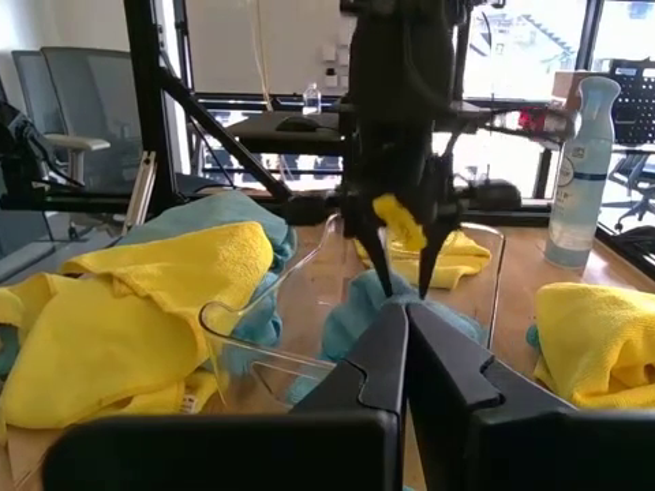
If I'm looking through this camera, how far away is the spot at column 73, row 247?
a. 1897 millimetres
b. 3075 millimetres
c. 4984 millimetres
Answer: b
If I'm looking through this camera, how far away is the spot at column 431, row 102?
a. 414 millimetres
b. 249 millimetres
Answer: b
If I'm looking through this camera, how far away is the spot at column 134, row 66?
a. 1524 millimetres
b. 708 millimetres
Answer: b
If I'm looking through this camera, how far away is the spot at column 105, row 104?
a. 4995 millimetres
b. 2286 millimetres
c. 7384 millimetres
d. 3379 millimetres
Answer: b
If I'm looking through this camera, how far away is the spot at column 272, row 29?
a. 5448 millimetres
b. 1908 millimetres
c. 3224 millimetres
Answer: c
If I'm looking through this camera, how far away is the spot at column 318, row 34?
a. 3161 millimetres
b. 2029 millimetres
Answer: a
